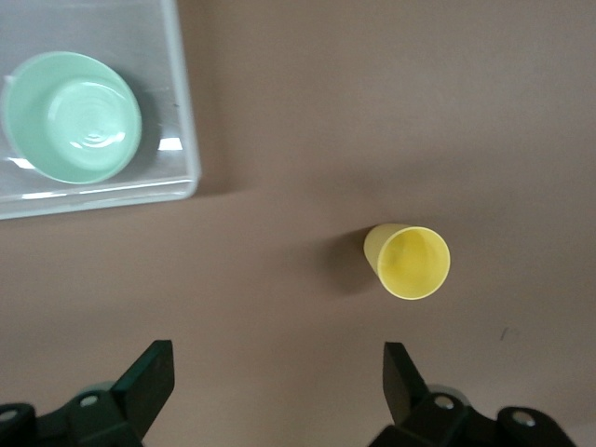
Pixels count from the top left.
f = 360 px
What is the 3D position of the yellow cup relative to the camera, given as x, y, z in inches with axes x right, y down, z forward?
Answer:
(5.0, 1.3, 16.7)
